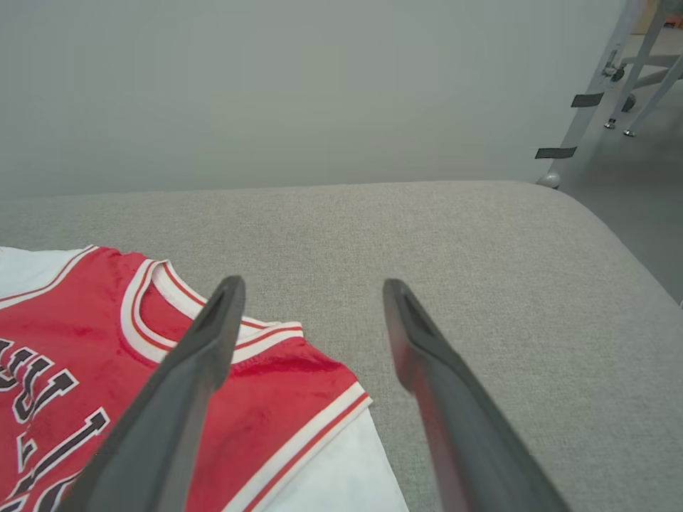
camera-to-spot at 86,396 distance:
19.7 centimeters
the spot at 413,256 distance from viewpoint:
34.2 centimeters
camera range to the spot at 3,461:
18.0 centimeters
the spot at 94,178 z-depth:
65.0 centimeters
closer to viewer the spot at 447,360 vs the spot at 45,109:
the spot at 447,360
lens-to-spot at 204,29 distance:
48.1 centimeters
